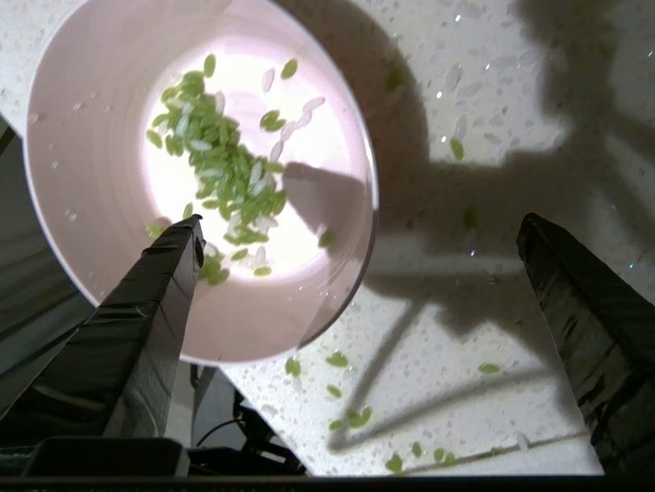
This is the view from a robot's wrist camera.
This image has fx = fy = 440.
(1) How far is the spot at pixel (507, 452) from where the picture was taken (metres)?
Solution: It's roughly 0.17 m from the lens.
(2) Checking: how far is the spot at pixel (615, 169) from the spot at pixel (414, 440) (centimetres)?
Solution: Roughly 13 cm in a straight line.
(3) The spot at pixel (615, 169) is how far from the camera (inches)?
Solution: I'd estimate 5 in.
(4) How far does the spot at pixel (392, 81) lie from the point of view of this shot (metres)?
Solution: Somewhere near 0.14 m.
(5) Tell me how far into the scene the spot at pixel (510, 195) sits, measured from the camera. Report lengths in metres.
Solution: 0.14 m, roughly.
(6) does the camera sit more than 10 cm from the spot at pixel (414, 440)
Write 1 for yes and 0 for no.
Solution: 1
